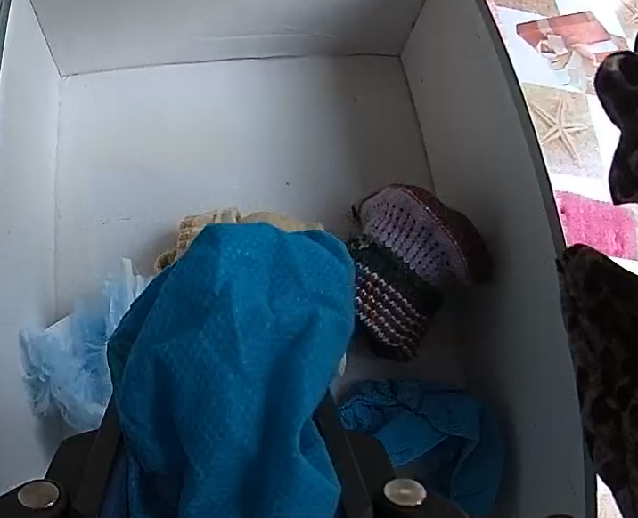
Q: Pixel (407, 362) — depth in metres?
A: roughly 0.258 m
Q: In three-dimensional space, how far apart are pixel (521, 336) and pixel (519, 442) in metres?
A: roughly 0.045 m
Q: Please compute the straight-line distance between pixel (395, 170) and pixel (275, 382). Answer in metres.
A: roughly 0.222 m
